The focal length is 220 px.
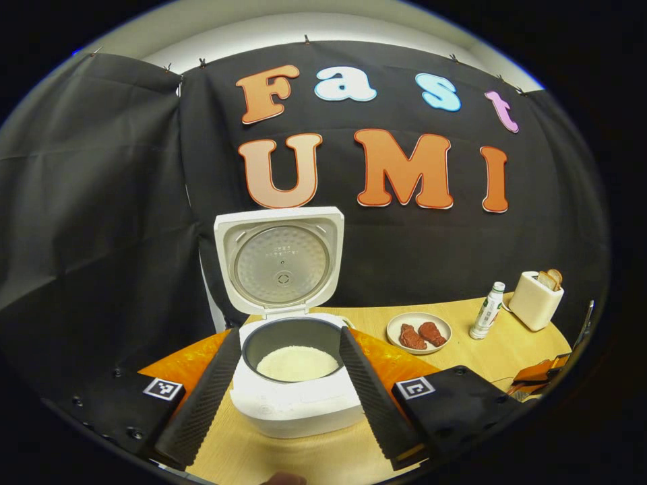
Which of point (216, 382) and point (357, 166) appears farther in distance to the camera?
point (357, 166)

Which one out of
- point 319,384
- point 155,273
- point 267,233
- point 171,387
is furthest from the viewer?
point 155,273

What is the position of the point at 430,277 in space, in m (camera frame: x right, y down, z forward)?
(0.412, 0.144, 0.737)

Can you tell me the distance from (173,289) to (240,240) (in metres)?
0.621

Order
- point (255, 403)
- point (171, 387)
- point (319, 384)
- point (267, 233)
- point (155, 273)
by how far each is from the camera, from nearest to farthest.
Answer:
point (171, 387) → point (255, 403) → point (319, 384) → point (267, 233) → point (155, 273)

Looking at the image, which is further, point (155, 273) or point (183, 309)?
point (183, 309)

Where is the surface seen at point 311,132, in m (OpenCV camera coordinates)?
(-0.029, -0.461, 0.701)

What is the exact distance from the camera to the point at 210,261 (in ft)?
3.048

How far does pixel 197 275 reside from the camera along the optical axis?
879mm

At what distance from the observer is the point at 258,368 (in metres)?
0.365

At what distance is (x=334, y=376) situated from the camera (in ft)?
0.855

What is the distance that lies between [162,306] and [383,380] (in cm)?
87.6

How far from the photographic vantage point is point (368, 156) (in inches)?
26.67

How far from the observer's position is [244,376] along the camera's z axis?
10.15 inches

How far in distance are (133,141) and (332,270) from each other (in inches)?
33.33

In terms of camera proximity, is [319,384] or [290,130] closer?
[319,384]

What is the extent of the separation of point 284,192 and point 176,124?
2.253 feet

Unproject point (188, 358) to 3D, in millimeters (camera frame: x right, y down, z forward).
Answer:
(-70, 73, 84)

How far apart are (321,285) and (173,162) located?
0.860 m

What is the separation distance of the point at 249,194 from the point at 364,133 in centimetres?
53.2

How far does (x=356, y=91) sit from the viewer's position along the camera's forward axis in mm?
626

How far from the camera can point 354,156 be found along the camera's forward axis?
2.274ft

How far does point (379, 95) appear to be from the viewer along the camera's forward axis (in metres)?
0.613
